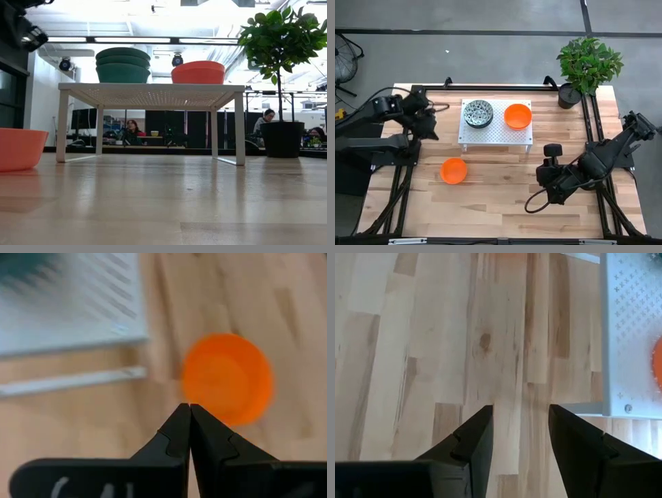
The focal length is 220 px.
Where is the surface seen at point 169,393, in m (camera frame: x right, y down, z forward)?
(0.008, 0.025, 0.312)

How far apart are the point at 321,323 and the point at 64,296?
0.395 metres

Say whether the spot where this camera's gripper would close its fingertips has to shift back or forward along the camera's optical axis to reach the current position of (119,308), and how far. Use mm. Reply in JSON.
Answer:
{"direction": "forward", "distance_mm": 78}

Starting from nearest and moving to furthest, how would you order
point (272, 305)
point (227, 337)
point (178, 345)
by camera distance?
point (227, 337), point (178, 345), point (272, 305)

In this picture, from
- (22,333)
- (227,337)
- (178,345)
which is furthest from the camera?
(178,345)

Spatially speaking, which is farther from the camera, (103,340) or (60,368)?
(60,368)

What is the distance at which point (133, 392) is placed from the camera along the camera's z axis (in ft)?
1.014

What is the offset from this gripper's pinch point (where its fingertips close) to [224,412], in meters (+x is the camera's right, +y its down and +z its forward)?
(0.071, 0.032, 0.196)

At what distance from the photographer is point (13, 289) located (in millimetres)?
184

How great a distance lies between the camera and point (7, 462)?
27.5 cm

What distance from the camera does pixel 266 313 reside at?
36.2 cm

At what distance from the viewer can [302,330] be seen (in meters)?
0.357

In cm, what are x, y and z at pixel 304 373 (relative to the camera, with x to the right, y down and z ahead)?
(22.2, -0.4, 33.5)

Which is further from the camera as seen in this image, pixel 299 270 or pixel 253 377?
pixel 299 270

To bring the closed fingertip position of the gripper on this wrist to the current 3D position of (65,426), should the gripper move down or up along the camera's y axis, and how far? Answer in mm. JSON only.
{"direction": "down", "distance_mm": 46}

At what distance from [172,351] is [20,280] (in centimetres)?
20.1

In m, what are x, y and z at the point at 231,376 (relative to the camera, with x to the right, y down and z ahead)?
(0.099, 0.001, 0.319)

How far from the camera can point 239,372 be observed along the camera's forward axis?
1.055 ft

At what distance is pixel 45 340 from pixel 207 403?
213mm

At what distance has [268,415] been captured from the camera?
12.27 inches

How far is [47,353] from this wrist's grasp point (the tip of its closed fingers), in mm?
134

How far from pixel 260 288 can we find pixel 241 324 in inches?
3.26

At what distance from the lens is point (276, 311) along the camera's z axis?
14.34 inches

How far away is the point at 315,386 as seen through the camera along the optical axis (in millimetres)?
330

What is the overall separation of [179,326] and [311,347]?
21.9 cm

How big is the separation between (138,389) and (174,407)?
2.21 inches

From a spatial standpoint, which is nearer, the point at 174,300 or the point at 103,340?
the point at 103,340
